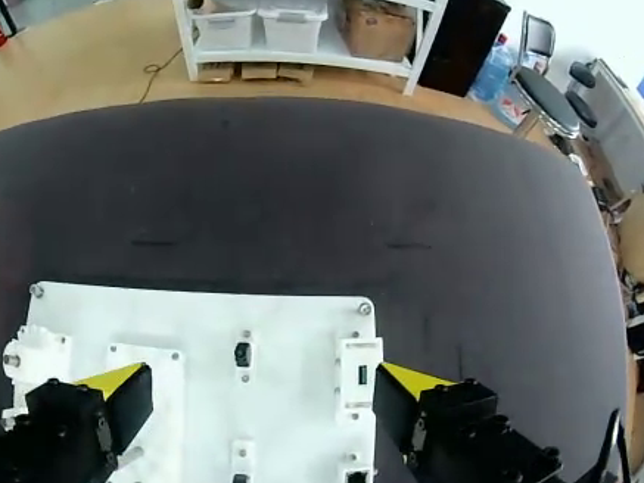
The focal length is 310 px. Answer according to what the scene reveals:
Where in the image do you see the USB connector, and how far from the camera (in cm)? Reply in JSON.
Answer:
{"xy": [243, 352], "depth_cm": 18.4}

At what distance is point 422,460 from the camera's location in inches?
2.67

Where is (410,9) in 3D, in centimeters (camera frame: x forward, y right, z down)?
(107.1, 43.8, -103.4)

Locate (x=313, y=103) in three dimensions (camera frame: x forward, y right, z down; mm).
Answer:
(324, -6, -153)

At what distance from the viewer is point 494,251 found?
283mm

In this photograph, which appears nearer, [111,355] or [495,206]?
[111,355]

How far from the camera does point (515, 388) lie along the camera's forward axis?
22.9 centimetres

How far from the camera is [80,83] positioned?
1173 mm

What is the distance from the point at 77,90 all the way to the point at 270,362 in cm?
182.0

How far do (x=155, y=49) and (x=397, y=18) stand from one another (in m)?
1.273

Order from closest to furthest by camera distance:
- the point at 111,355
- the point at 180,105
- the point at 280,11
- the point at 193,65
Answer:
the point at 111,355 < the point at 180,105 < the point at 280,11 < the point at 193,65

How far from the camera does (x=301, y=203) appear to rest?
0.876 ft

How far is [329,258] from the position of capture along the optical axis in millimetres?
251

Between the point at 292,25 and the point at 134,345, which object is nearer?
the point at 134,345

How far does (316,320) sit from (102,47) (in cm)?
216.0

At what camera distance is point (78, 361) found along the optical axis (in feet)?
0.566

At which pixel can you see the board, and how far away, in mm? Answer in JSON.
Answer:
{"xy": [295, 327], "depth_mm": 216}

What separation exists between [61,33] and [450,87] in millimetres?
2835

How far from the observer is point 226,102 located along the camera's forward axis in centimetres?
30.7
